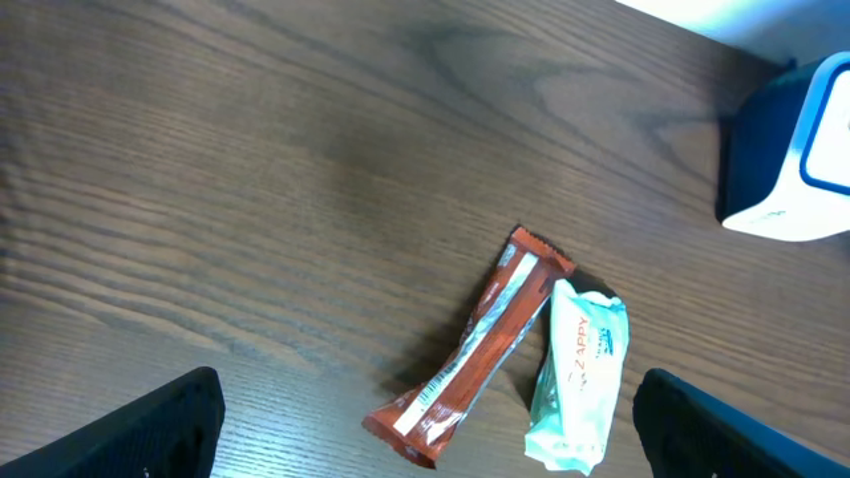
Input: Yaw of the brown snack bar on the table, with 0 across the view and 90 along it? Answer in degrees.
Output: 48
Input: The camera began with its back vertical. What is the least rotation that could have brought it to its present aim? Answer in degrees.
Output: 77
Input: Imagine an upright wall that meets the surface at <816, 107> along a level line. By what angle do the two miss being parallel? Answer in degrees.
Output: 66
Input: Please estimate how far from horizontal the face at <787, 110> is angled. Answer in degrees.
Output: 79
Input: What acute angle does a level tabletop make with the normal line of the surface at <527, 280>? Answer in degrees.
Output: 63
